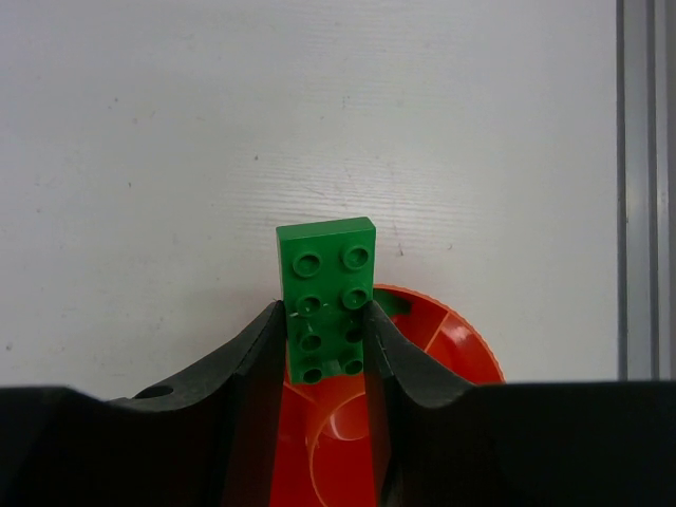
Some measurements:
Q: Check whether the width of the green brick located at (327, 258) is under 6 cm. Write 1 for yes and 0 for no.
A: 1
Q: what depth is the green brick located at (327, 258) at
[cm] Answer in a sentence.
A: Its depth is about 13.5 cm.
